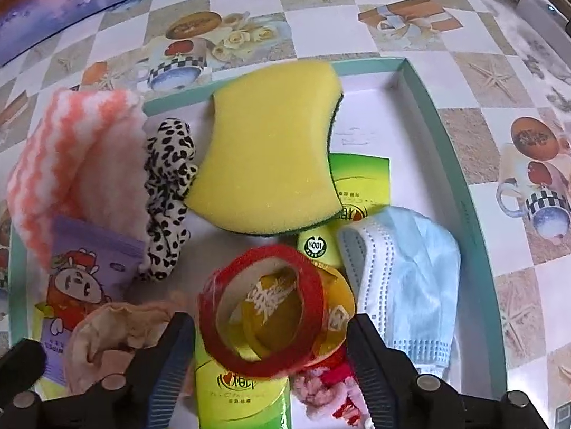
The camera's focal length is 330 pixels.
> Between the red tape roll @ (230,284) and the pink cloth @ (81,162), which is at greater depth?
the pink cloth
> narrower than 0.08 m, the red tape roll @ (230,284)? True or false?
true
> How far is the red tape roll @ (230,284) to the pink cloth @ (81,162)? No need to be exact.
roughly 0.11 m
